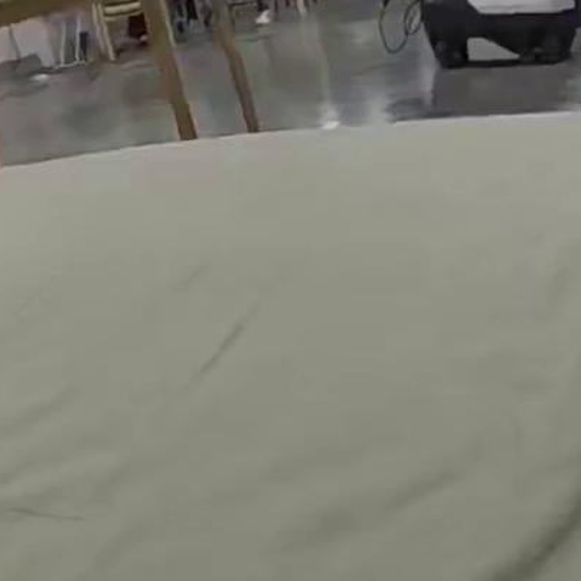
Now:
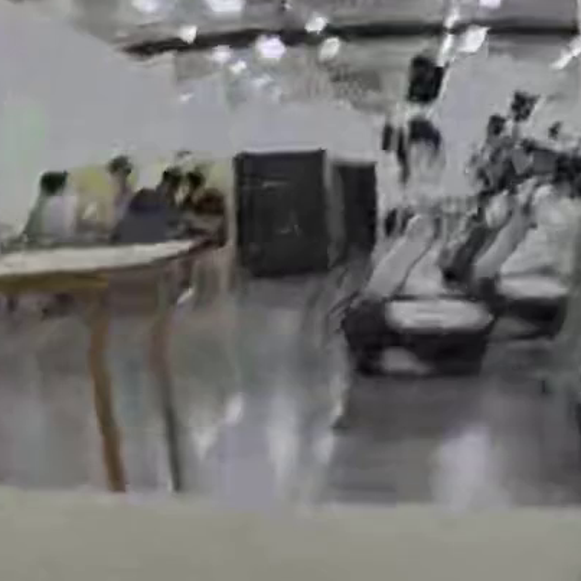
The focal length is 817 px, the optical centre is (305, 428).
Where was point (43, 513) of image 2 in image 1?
[107, 175]
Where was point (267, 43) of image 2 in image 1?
out of view
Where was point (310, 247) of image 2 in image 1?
out of view
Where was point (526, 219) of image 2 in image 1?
out of view
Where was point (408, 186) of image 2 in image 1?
out of view
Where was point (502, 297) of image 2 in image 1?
out of view
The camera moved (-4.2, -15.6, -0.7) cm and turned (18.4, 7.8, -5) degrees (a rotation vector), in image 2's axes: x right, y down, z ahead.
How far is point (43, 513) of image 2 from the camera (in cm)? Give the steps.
Same point in image 1: (107, 175)
Lens distortion: too large to triangulate
Depth ≈ 113.2 cm
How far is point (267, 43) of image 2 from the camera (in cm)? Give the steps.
Same point in image 1: out of view, so can't triangulate
Depth ≈ 783.6 cm
